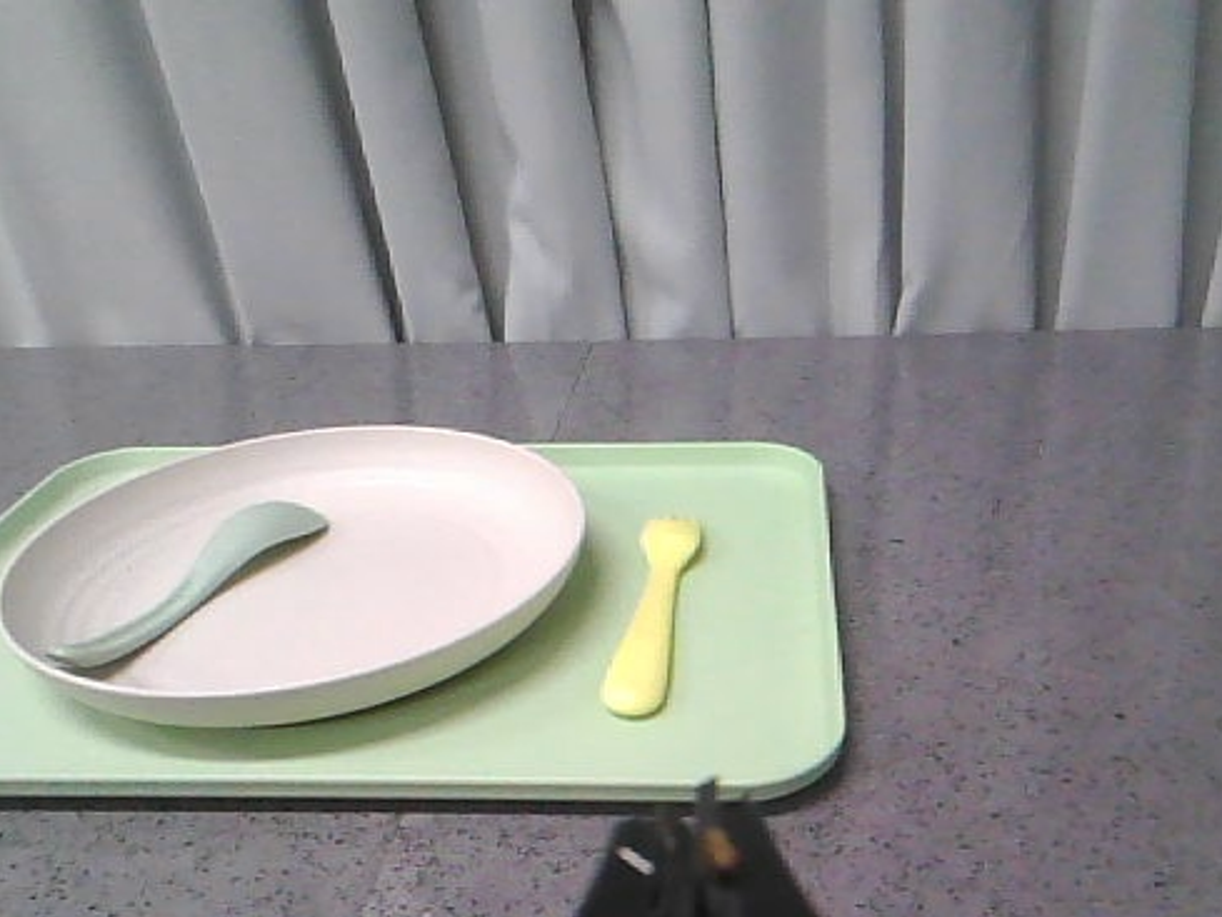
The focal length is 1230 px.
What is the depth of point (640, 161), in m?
0.748
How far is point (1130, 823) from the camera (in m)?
0.371
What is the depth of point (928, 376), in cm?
71.4
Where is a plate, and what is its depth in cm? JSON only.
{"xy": [451, 548], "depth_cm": 53.3}
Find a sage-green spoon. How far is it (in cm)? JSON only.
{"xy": [261, 525], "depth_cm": 52.9}
